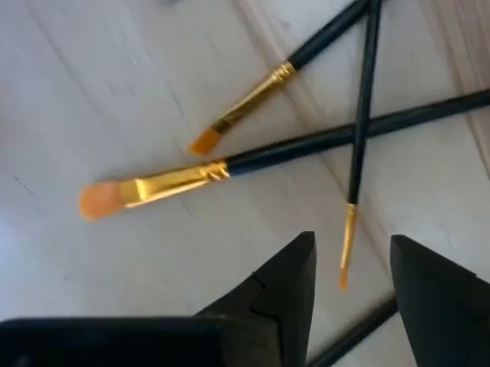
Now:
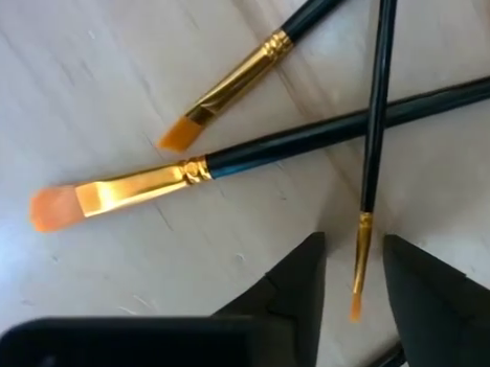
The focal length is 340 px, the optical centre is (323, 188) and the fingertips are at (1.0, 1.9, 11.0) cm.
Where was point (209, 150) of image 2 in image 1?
[227, 153]
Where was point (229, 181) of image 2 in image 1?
[243, 179]
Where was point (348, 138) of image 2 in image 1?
[338, 145]
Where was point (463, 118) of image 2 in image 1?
[428, 131]
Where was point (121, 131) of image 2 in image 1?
[156, 137]
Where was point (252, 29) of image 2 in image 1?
[265, 60]
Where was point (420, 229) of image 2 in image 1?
[394, 218]
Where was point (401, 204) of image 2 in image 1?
[379, 198]
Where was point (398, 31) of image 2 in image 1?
[378, 63]
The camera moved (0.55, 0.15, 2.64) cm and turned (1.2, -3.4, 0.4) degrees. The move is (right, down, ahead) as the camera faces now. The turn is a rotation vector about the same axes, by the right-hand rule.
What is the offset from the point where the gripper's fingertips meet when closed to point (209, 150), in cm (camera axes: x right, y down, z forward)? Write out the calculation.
In image 1: (227, 153)
Lens distortion: small
Without the rotation = (227, 153) rotated by (-1.2, 3.4, -0.4) degrees = (248, 161)
Parallax in x = 248 - 209 = 39 px
Pixels from centre = 248 - 323 = -75 px
Depth = (focal length * move right - pixels from centre * move ahead) / parallax = (340 * 0.55 - (-75) * 2.64) / 39 = (187 - (-198)) / 39 = 385 / 39 = 9.9 cm
Right of the camera = (x - centre x) * depth / focal length = (209 - 323) * 9.9 / 340 = -3.3 cm
Down from the camera = (y - centre y) * depth / focal length = (150 - 188) * 9.9 / 340 = -1.1 cm
From the fingertips = (right, down, depth) - fingertips = (-3.3, -1.1, 9.9) - (1.0, 1.9, 11.0) = (-4.3, -3.0, -1.1) cm
Between the fingers? no
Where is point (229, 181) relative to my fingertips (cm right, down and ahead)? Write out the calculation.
In image 1: (243, 179)
Lens distortion: small
Without the rotation = (243, 179) rotated by (-1.2, 3.4, -0.4) degrees = (264, 187)
Parallax in x = 264 - 229 = 35 px
Pixels from centre = 264 - 323 = -59 px
Depth = (focal length * move right - pixels from centre * move ahead) / parallax = (340 * 0.55 - (-59) * 2.64) / 35 = (187 - (-155.76)) / 35 = 342.76 / 35 = 9.8 cm
Right of the camera = (x - centre x) * depth / focal length = (229 - 323) * 9.8 / 340 = -2.7 cm
Down from the camera = (y - centre y) * depth / focal length = (181 - 188) * 9.8 / 340 = -0.2 cm
From the fingertips = (right, down, depth) - fingertips = (-2.7, -0.2, 9.8) - (1.0, 1.9, 11.0) = (-3.7, -2.1, -1.2) cm
Between the fingers? no
